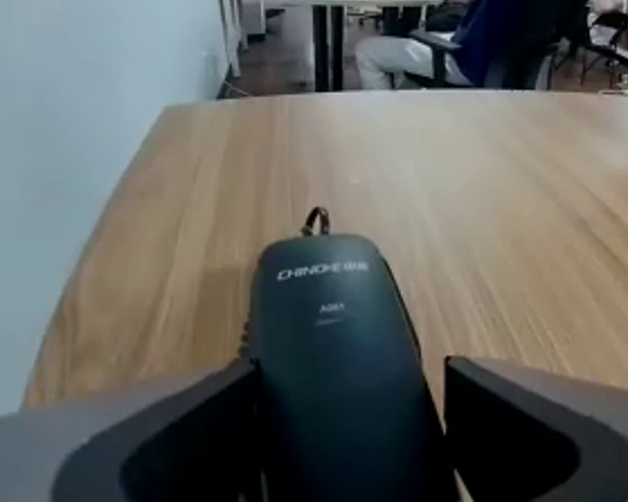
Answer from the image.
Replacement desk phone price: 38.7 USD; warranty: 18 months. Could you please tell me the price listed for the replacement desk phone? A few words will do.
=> 38.7 USD
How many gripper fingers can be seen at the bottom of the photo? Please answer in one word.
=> Two
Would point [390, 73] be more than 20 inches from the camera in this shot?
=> Yes
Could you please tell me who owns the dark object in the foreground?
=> I'm sorry, but the photo can't show who owns it.
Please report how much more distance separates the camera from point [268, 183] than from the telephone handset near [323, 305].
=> The extra depth of point [268, 183] over the telephone handset near [323, 305] is 5.9 inches.
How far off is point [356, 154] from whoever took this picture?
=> Measured from the camera, point [356, 154] is 11.2 inches away.
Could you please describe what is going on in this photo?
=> A dark telephone handset with pale lettering is between the fingers of a gripper, over a light wood-grain table. Behind the table there is part of an office, with someone in light trousers sitting on a dark chair. A pale wall runs along the left side.
